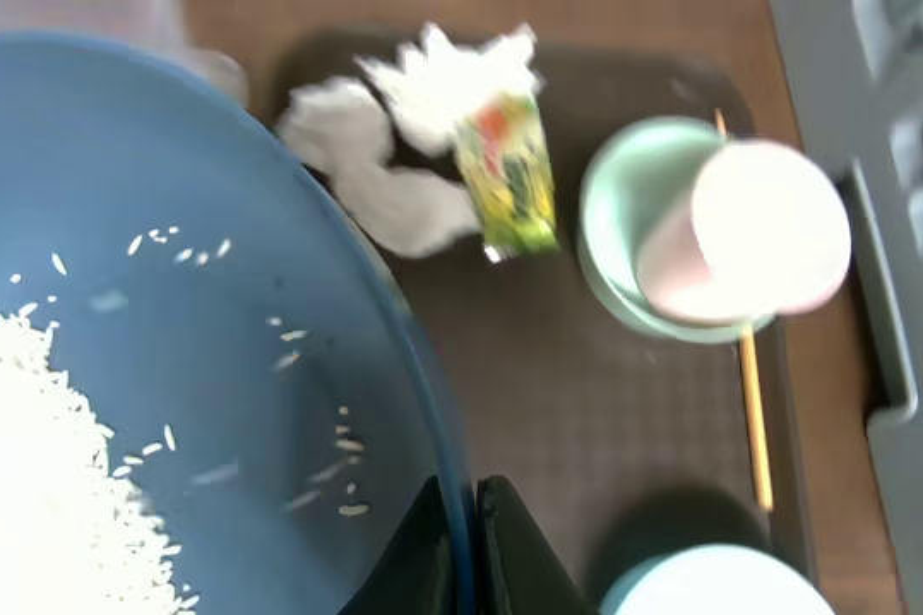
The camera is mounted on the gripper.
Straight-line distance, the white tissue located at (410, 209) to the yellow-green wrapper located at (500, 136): 8 centimeters.
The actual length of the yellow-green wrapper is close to 9 centimeters.
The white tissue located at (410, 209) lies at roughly 30 centimeters from the camera.
